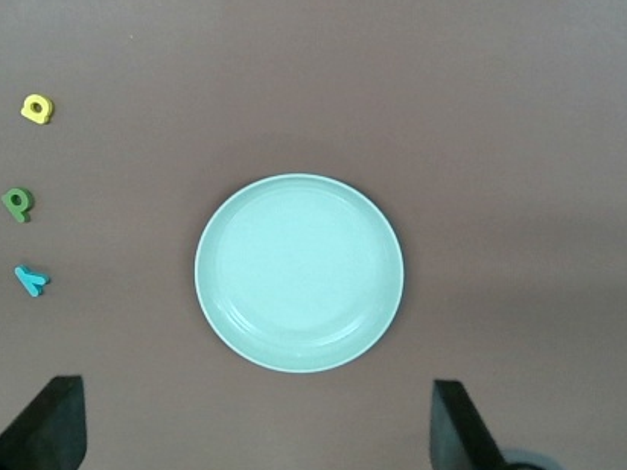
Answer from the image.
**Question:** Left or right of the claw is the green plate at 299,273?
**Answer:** right

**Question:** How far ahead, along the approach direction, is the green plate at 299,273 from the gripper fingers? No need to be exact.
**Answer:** 16 in

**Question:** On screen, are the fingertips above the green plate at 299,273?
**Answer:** no

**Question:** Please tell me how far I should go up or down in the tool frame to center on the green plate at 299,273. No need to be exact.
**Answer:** 3 in down

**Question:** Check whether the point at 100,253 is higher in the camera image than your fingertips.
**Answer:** yes

